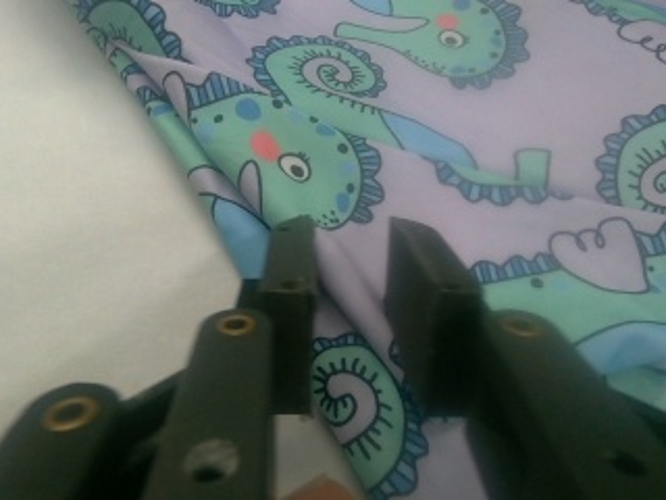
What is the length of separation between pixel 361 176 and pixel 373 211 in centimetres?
1.7

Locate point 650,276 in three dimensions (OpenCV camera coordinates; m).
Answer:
(0.079, 0.007, 0.117)

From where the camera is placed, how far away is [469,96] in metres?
0.141

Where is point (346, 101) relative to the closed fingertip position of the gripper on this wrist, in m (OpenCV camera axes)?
(0.001, -0.045, 0.019)

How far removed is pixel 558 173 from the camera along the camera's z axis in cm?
12.8

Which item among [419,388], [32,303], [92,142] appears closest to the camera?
[419,388]

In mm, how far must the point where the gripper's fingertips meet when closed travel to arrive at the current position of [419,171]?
33

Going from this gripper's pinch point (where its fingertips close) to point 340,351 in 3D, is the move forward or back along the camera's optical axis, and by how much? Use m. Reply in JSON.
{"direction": "back", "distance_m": 0.024}

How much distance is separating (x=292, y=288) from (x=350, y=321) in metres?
0.023

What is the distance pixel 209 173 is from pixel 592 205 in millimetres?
103

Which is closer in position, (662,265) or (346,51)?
(662,265)

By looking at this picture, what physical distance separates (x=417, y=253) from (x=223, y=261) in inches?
2.07

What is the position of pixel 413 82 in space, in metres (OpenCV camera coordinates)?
(0.024, -0.052, 0.141)

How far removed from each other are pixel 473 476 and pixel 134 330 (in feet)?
0.254

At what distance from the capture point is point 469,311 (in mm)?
75

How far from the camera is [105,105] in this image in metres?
0.134

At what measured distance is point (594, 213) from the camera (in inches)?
4.85

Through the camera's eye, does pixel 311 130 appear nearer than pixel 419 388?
No

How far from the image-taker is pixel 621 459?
2.00 inches

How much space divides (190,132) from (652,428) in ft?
0.378

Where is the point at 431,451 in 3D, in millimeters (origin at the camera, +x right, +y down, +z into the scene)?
(17, 36, 81)

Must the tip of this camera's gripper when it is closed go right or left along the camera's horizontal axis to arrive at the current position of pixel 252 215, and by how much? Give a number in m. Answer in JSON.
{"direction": "left", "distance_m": 0.023}

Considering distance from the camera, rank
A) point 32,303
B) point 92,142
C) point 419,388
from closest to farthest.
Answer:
point 419,388 < point 32,303 < point 92,142

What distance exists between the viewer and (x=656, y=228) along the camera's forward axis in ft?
0.402

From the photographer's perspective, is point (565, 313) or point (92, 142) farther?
point (92, 142)

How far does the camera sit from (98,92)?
136 millimetres

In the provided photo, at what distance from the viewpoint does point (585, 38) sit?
14.8 cm
